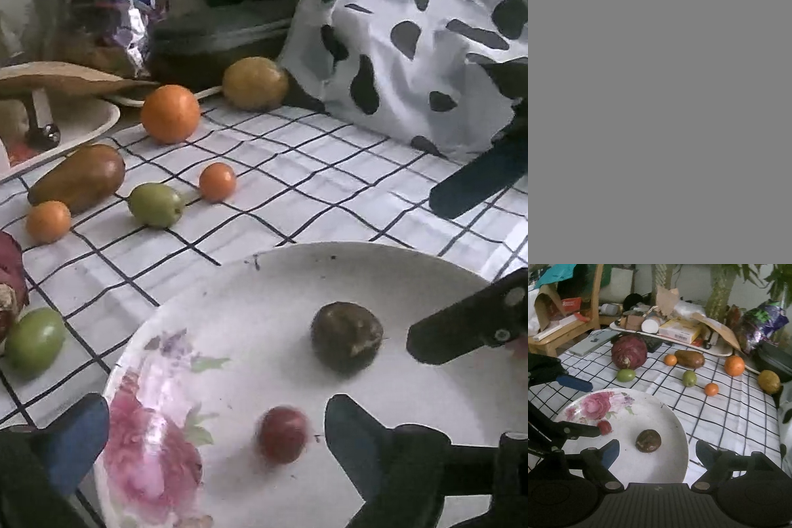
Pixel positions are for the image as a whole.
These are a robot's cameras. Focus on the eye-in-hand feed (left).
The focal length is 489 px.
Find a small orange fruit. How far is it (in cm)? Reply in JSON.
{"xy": [48, 220], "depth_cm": 31.3}
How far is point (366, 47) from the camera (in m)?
0.405
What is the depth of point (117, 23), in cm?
45.1
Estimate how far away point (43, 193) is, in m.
0.328
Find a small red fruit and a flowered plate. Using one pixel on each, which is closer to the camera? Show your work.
Small red fruit: at (282, 433), depth ≈ 18.1 cm
Flowered plate: at (385, 274), depth ≈ 23.7 cm
Comparison: 18.1 < 23.7
Closer: small red fruit
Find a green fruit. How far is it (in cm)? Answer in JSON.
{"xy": [35, 341], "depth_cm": 22.9}
